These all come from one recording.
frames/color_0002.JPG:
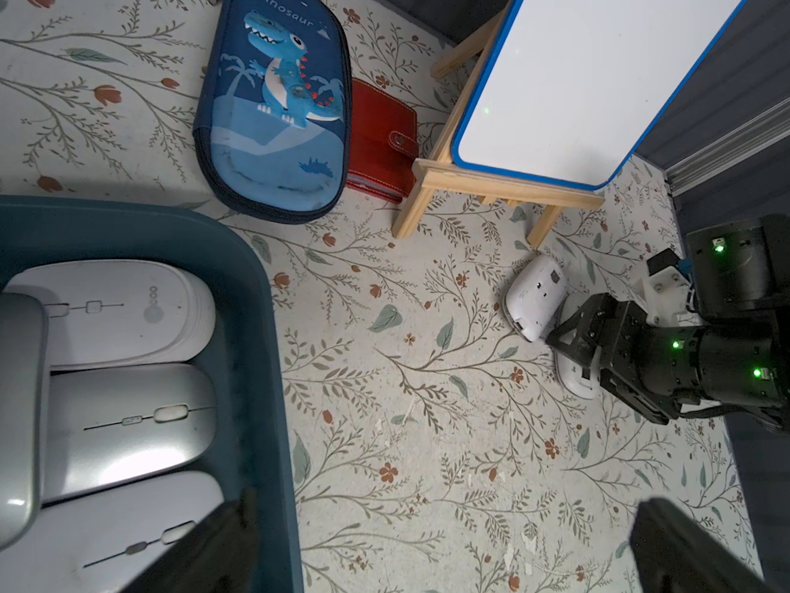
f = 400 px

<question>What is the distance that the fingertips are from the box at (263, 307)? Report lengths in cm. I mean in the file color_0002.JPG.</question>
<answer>approximately 17.5 centimeters</answer>
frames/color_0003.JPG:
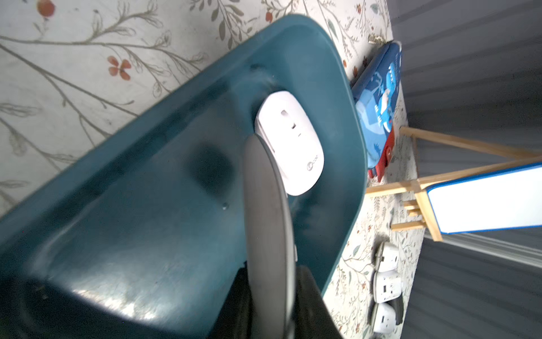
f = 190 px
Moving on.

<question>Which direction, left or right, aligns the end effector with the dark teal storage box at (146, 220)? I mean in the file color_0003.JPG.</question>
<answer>left</answer>
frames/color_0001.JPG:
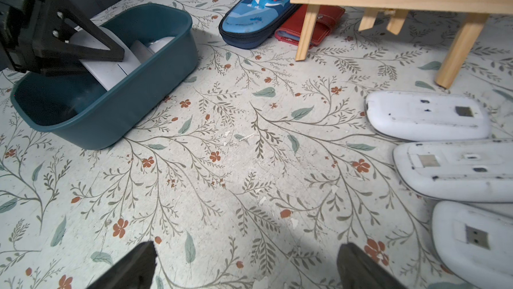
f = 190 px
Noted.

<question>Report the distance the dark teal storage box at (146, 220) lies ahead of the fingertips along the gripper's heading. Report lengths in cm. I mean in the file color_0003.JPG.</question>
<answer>approximately 3.2 centimeters</answer>
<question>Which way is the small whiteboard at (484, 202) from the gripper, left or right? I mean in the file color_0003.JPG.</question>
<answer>right</answer>
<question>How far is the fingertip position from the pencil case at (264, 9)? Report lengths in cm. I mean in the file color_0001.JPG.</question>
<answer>approximately 36.0 centimeters</answer>
